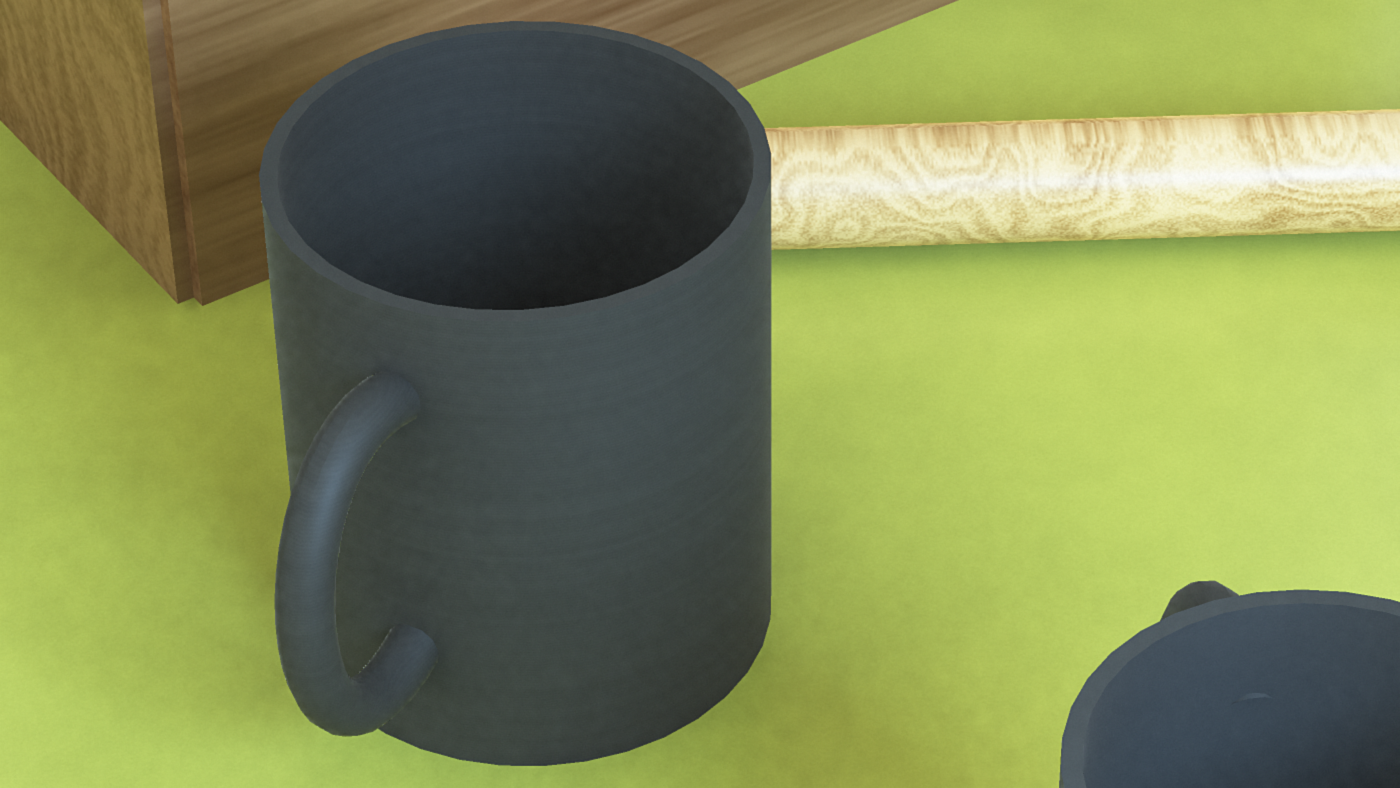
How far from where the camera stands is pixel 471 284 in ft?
2.477

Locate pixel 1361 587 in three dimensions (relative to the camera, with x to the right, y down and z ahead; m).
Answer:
(0.123, 0.036, 0.754)

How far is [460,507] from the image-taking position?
0.683m

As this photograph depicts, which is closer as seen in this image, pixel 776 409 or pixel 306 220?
pixel 306 220

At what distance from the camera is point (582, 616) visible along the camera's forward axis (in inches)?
27.49

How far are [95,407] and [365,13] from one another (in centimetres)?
9.5

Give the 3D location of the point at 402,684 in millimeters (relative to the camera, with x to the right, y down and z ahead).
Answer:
(-51, 50, 698)

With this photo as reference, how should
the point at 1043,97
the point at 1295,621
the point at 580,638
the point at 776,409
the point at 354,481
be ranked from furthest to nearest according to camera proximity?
1. the point at 1043,97
2. the point at 776,409
3. the point at 580,638
4. the point at 354,481
5. the point at 1295,621

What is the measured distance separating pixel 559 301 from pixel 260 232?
91 millimetres

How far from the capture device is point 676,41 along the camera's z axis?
86.3 centimetres

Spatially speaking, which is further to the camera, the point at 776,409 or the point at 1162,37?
the point at 1162,37

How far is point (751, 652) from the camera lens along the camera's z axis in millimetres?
737

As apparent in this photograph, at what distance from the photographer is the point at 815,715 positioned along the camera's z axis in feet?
2.391

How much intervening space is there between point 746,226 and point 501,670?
9.2 centimetres

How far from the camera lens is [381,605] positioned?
0.706m

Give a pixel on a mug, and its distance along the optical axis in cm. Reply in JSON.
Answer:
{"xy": [528, 439], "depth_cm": 67.2}

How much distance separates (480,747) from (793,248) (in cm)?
15.7

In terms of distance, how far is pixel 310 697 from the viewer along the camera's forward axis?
2.203ft
